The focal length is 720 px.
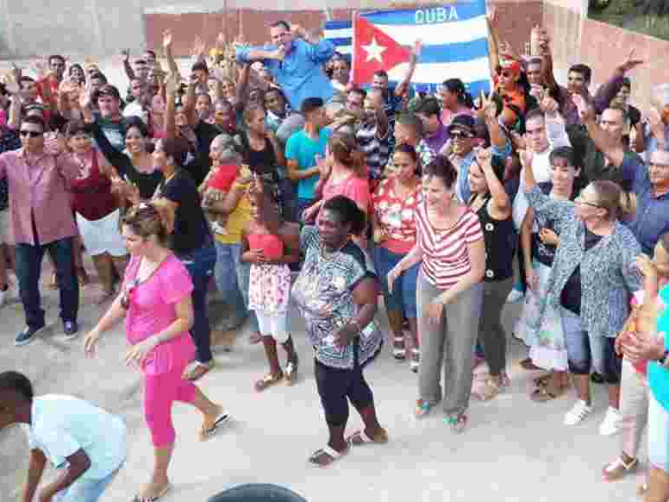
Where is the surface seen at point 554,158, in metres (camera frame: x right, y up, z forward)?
(1.29, 0.54, 4.23)

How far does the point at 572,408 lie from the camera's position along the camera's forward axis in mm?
4546

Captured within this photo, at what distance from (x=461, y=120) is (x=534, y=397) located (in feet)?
6.24

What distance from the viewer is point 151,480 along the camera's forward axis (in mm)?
4053

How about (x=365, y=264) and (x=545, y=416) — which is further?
(x=545, y=416)

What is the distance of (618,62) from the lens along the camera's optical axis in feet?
46.6

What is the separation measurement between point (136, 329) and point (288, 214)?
114 inches

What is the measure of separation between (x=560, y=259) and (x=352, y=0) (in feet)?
58.5

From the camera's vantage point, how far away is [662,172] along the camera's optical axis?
406cm

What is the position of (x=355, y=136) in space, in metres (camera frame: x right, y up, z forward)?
(0.16, 0.86, 5.46)

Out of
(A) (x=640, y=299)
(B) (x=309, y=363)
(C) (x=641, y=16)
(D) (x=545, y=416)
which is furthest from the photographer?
(C) (x=641, y=16)

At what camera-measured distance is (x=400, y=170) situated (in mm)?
4685

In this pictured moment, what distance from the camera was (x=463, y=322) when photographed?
4.22 metres

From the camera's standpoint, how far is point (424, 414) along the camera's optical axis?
4647mm

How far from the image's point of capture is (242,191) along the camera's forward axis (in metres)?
5.22

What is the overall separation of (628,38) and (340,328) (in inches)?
489

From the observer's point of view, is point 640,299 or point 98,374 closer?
point 640,299

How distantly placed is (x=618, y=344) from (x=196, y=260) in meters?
2.89

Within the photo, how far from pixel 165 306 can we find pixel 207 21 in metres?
18.8

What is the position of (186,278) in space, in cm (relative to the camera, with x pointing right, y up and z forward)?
(-77, -14, 380)

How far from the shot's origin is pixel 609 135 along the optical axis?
497 centimetres

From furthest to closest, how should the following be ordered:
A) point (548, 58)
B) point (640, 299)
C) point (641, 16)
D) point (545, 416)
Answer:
point (641, 16) > point (548, 58) > point (545, 416) > point (640, 299)

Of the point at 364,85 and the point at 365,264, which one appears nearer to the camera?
the point at 365,264
